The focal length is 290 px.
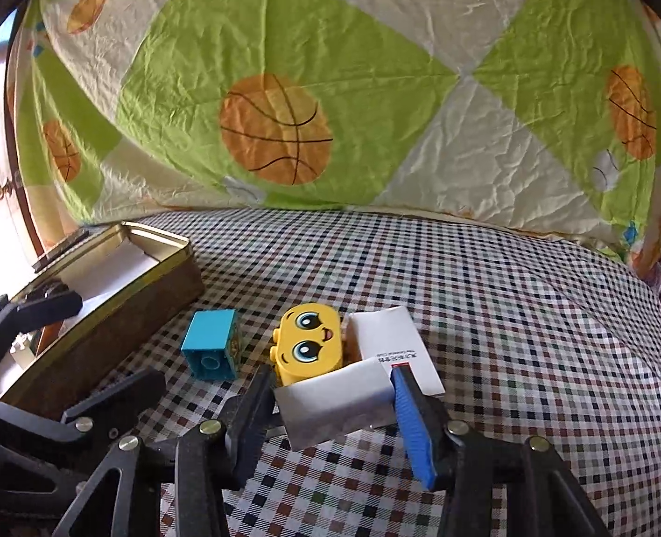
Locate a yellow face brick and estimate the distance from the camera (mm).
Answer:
(308, 343), 164 mm

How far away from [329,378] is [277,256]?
0.22m

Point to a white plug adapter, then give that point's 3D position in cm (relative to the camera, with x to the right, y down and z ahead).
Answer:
(334,403), at (0.1, 5.1, 9.9)

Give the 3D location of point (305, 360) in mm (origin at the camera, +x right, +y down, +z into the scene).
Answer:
(-14, 51, 152)

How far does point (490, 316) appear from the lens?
22.1 centimetres

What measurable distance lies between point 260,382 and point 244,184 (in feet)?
1.19

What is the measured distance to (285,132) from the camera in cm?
34.1

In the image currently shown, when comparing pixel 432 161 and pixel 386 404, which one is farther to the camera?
pixel 432 161

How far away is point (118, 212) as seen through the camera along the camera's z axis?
0.46m

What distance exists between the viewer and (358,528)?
0.09 metres

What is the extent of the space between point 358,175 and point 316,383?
30.7 cm

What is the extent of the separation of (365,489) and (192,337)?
13.8cm

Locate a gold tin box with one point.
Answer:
[161, 252]

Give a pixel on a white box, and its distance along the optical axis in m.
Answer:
(399,345), 0.166 m

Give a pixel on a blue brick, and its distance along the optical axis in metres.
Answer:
(210, 343), 0.163 metres

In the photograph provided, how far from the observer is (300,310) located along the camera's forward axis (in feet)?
0.62

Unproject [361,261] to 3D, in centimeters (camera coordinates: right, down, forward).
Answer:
(3.2, -0.7, 30.0)

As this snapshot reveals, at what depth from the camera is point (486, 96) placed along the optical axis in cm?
26.9

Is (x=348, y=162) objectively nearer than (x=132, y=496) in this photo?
No

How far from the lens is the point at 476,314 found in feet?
0.73

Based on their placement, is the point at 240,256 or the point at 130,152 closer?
the point at 240,256

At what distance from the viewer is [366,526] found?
9.4 cm
